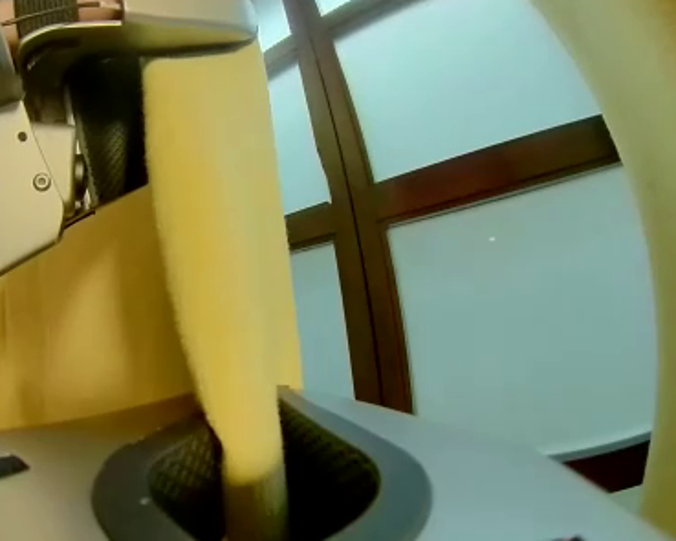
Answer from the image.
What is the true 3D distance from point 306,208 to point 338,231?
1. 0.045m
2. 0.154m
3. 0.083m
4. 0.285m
1
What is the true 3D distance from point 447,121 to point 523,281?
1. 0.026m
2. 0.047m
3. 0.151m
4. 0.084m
3
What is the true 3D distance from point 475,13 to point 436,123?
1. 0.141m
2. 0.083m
1
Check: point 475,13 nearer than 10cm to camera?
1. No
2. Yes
1
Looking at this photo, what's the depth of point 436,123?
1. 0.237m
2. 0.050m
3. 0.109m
1
